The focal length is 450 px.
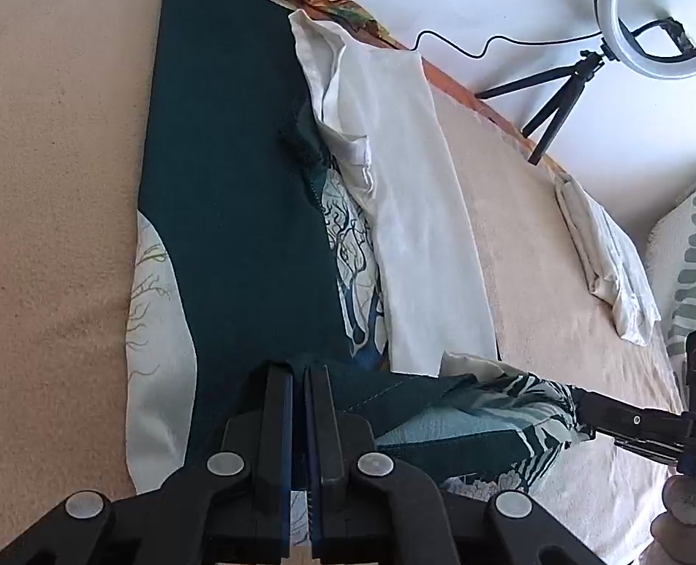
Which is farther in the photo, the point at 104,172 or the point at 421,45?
the point at 421,45

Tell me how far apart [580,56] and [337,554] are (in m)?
0.709

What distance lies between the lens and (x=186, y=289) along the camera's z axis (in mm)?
190

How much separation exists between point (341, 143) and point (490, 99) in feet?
1.505

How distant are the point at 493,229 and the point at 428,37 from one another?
1.003 feet

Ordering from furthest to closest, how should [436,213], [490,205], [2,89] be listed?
1. [490,205]
2. [436,213]
3. [2,89]

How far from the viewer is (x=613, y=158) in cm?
74.1

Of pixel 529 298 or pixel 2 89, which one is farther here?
pixel 529 298

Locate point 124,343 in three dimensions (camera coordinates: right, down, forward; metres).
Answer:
(-0.090, 0.026, 0.166)

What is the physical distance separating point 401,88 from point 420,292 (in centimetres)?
24.4

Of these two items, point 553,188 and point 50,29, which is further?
point 553,188

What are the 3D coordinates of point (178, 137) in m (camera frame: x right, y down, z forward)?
(-0.092, -0.080, 0.226)

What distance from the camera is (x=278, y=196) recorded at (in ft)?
0.820

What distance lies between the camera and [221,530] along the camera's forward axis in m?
0.064

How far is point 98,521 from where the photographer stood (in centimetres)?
5.8

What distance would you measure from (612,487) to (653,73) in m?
0.543

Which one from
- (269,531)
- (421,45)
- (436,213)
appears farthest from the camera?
(421,45)

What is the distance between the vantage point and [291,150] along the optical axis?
0.904ft

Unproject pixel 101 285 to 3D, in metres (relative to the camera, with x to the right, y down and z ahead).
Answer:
(-0.104, 0.002, 0.171)

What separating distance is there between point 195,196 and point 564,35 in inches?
23.16

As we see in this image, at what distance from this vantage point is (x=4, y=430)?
0.122 meters

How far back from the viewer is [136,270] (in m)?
0.180

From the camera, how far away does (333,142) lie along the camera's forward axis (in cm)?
28.1
